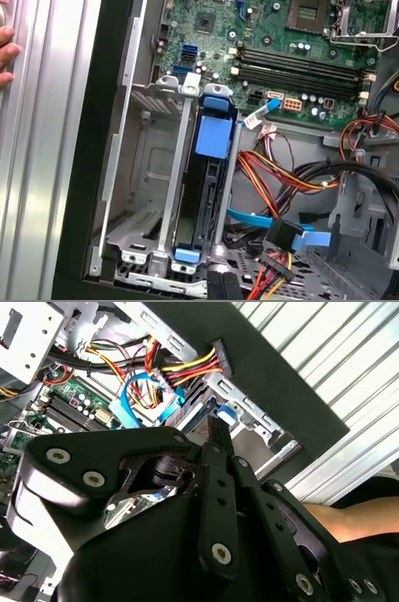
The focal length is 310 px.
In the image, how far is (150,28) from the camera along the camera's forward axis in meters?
0.330

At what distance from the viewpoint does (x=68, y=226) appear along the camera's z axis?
197 millimetres

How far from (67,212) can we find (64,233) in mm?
14

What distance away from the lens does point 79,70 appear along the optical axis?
1.231 ft

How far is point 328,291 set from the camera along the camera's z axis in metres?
0.251

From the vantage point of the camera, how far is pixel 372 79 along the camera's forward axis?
1.087 ft

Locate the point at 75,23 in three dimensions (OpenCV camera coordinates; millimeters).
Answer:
(-147, -150, 376)

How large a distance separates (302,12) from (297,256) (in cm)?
27.4

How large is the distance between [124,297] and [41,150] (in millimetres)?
248

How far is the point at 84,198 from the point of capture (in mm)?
197

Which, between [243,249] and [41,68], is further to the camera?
[41,68]

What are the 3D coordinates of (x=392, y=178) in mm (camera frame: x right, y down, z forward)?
(172, 25, 273)

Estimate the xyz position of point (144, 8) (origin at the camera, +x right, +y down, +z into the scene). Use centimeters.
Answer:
(-3.6, -9.1, 20.4)

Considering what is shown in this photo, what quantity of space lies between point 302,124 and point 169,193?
20.9 cm

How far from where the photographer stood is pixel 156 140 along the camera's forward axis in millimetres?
368

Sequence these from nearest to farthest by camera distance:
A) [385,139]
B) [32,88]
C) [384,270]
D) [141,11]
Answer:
1. [141,11]
2. [384,270]
3. [385,139]
4. [32,88]

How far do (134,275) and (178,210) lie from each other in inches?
2.02

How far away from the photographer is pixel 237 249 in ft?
0.991

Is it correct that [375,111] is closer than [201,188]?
No

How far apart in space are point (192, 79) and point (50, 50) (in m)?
0.196

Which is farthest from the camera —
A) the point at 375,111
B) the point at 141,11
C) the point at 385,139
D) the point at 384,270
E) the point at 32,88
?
the point at 32,88

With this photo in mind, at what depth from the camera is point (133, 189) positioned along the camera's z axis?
366 mm

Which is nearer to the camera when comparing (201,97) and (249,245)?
(201,97)
